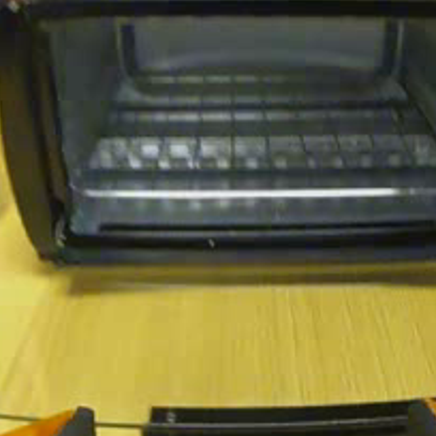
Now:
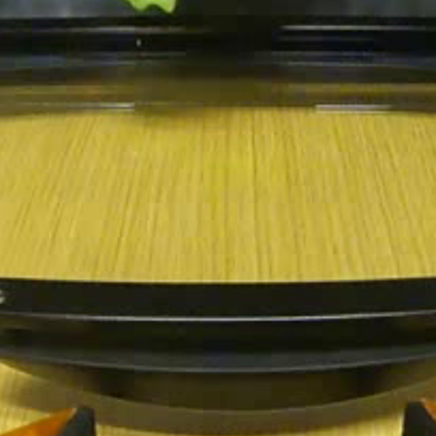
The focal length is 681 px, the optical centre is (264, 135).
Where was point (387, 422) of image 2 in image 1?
out of view
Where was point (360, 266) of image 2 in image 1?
[365, 394]
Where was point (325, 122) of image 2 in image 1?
[341, 294]
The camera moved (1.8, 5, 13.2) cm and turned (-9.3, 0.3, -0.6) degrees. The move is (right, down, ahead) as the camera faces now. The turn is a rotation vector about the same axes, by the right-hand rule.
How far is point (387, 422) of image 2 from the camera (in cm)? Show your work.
Match in image 1: out of view, so can't triangulate
Depth ≈ 16.8 cm
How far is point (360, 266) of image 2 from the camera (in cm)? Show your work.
Match in image 1: (365, 394)
Lens distortion: too large to triangulate
Depth ≈ 21.6 cm
